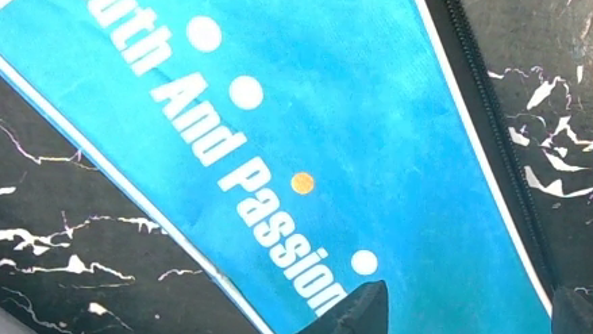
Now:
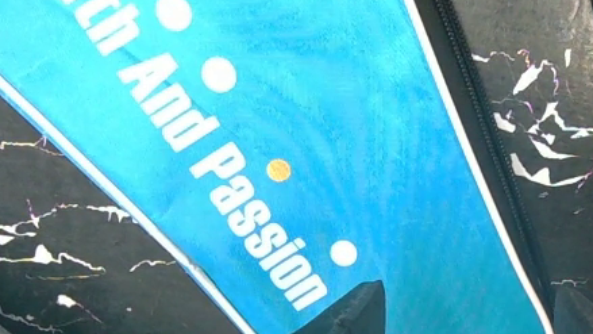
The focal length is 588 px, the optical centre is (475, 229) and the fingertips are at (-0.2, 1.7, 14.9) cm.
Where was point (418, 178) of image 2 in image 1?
[436, 190]
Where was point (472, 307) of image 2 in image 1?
[486, 314]
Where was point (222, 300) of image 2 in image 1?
[247, 308]
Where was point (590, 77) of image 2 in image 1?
out of view
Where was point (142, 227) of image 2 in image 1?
[171, 238]
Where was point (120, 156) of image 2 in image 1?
[152, 170]
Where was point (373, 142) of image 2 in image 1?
[392, 155]
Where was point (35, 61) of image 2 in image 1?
[74, 81]
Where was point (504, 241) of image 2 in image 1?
[518, 250]
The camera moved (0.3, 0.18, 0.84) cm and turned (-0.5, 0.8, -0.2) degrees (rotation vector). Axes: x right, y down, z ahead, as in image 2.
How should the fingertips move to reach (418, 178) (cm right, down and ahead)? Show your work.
In image 1: (436, 190)
Lens distortion: small
Corrected for the turn = (436, 190) rotated by (0.5, -0.8, 0.2) degrees = (428, 185)
Parallax in x = 428 - 418 = 10 px
Pixels from centre = 428 - 475 = -47 px
Depth = (focal length · move right - pixels from centre · move ahead) / parallax = (588 · 0.3 - (-47) · 0.84) / 10 = (176.4 - (-39.48)) / 10 = 215.88 / 10 = 21.6 cm
Right of the camera = (x - centre x) · depth / focal length = (418 - 475) · 21.6 / 588 = -2.1 cm
Down from the camera = (y - centre y) · depth / focal length = (178 - 229) · 21.6 / 588 = -1.9 cm
From the fingertips = (right, down, depth) - fingertips = (-2.1, -1.9, 21.6) - (-0.2, 1.7, 14.9) = (-1.9, -3.6, 6.7) cm
Is that point where the fingertips would close? no
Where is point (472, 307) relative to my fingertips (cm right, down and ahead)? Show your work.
In image 1: (486, 314)
Lens distortion: small
Corrected for the turn = (486, 314) rotated by (0.5, -0.8, 0.2) degrees = (477, 309)
Parallax in x = 477 - 472 = 5 px, too small to triangulate
Depth ≈ 22.4 cm
Right of the camera = (x - centre x) · depth / focal length = (472 - 475) · 22.4 / 588 = -0.1 cm
Down from the camera = (y - centre y) · depth / focal length = (307 - 229) · 22.4 / 588 = 3.0 cm
From the fingertips = (right, down, depth) - fingertips = (-0.1, 3.0, 22.4) - (-0.2, 1.7, 14.9) = (0.1, 1.3, 7.5) cm
Is that point where the fingertips would close? no
